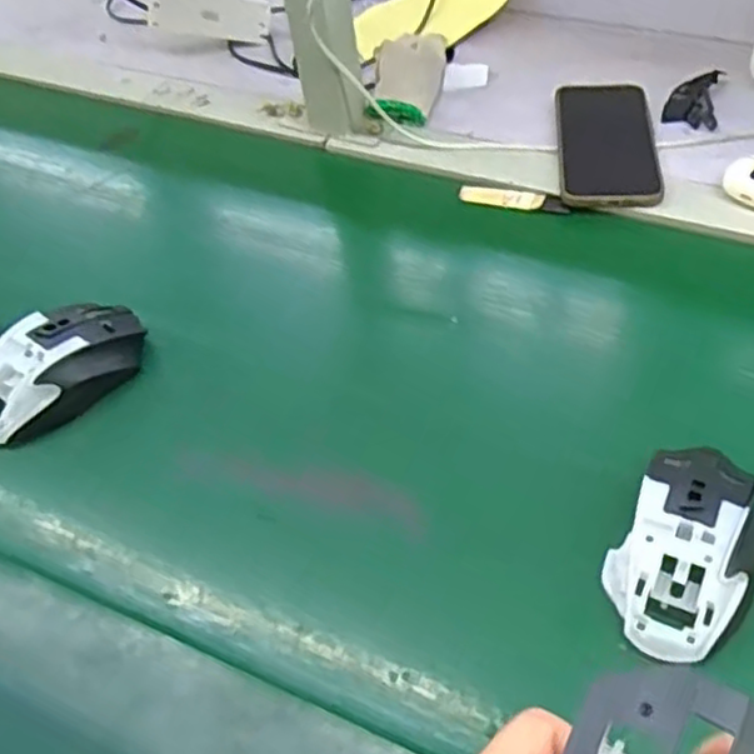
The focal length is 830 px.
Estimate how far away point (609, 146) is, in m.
0.66
